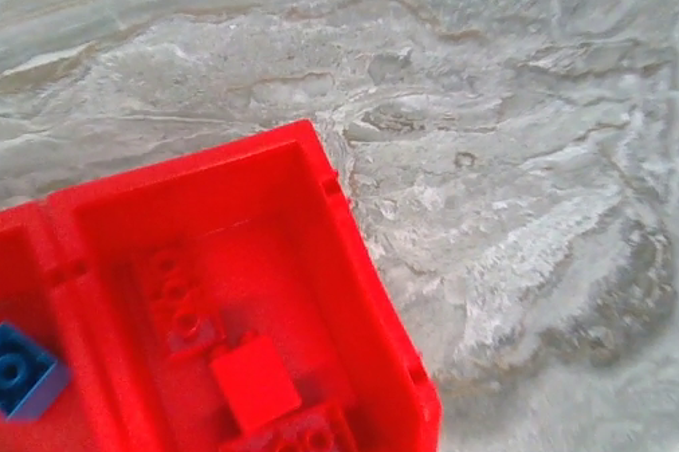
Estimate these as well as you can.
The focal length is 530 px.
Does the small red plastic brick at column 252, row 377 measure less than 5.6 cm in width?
yes
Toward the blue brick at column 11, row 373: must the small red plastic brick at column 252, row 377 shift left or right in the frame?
left
